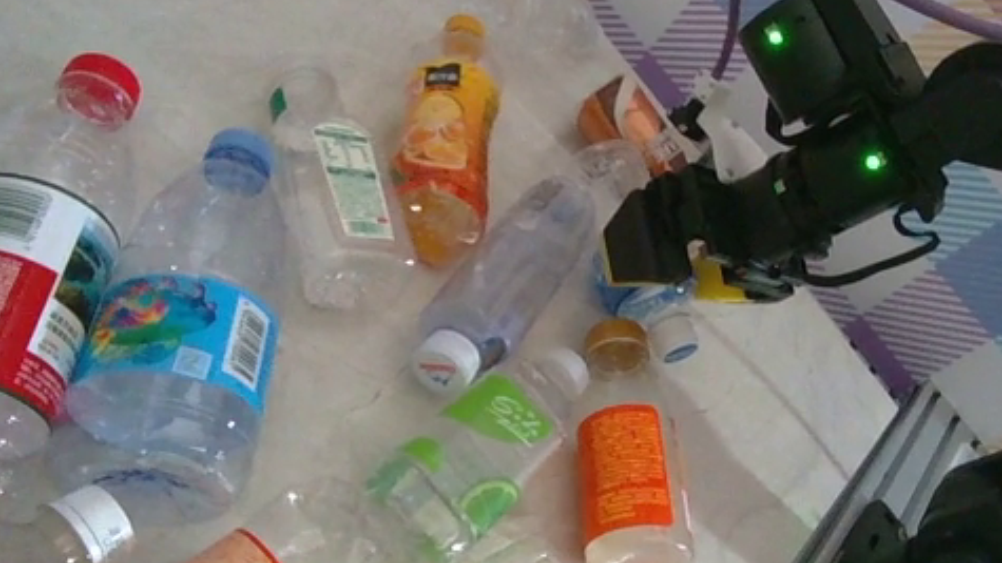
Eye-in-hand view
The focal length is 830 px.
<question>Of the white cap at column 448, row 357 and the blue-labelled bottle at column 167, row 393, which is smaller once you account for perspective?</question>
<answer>the white cap</answer>
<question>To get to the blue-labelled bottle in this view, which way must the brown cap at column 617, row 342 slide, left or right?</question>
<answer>left</answer>
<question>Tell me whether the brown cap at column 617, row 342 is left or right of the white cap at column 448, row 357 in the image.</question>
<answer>right</answer>
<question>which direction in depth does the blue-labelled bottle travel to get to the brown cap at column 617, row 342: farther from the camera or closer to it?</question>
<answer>farther</answer>
